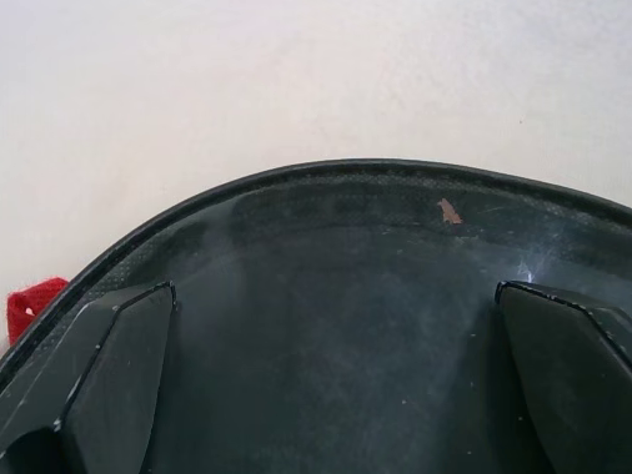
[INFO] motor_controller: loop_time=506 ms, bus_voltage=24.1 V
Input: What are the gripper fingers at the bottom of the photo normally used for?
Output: They are normally used for grasping and holding objects.
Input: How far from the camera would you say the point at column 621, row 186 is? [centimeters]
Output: It's about 12.6 centimeters away.
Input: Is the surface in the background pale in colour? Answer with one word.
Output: Yes
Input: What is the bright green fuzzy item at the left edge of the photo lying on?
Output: The fuzzy item at the left edge is red, not green, and it lies on a pale surface.
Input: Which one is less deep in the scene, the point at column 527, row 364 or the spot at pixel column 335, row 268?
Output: The point at column 527, row 364 is closer.
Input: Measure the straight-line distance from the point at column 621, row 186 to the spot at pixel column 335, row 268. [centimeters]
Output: My estimate is 7.6 centimeters.
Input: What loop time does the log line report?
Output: 506 ms
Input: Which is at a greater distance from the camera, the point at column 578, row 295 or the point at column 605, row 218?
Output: The point at column 605, row 218, it's more distant.
